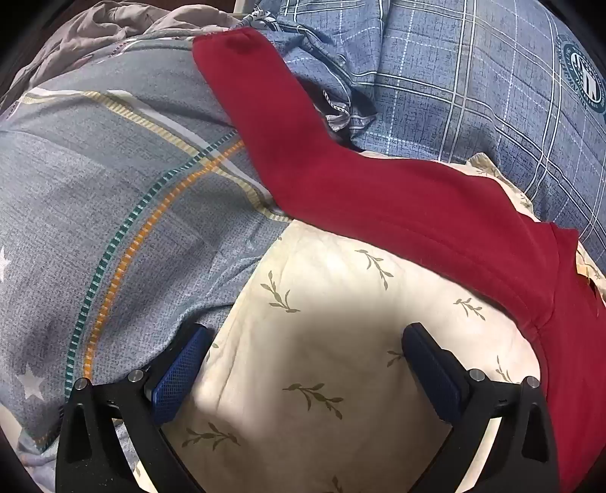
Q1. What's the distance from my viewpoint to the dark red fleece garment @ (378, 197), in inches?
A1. 6.1 in

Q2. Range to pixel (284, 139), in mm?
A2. 166 mm

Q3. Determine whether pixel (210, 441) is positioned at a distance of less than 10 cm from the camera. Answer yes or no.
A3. Yes

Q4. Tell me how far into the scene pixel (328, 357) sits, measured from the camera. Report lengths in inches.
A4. 3.5 in

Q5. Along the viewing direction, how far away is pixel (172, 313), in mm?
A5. 97 mm

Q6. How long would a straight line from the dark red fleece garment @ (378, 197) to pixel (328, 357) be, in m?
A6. 0.112 m

